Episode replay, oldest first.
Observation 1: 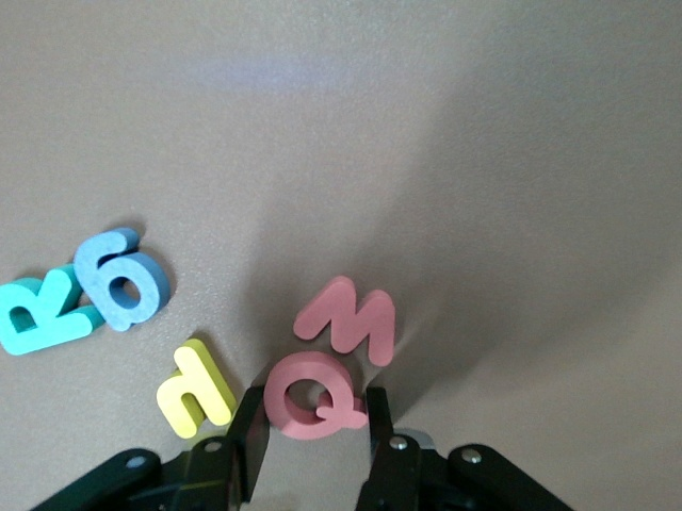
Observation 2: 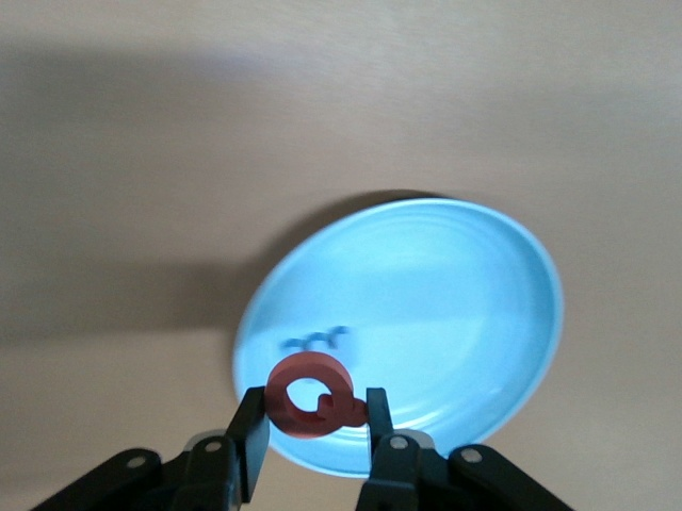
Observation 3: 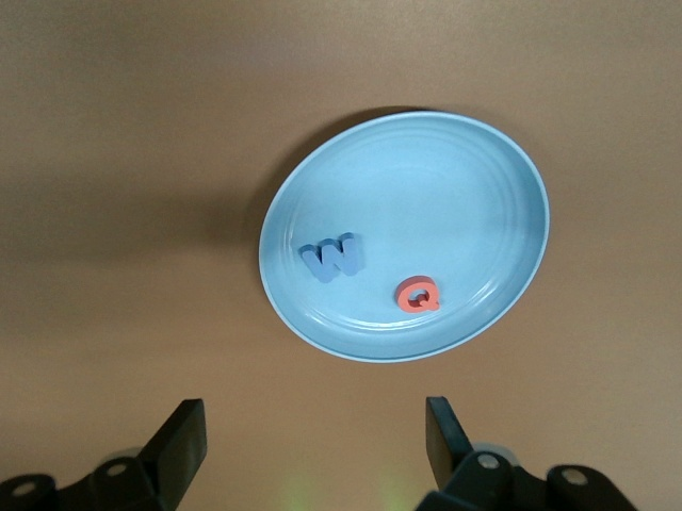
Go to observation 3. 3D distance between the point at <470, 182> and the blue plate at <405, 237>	6 cm
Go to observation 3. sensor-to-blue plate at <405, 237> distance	30 cm
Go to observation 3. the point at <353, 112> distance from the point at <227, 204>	10 cm
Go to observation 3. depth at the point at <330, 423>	41 cm
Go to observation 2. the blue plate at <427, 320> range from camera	26 cm
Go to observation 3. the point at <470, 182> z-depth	28 cm
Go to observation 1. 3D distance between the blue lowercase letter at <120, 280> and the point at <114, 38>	8 cm
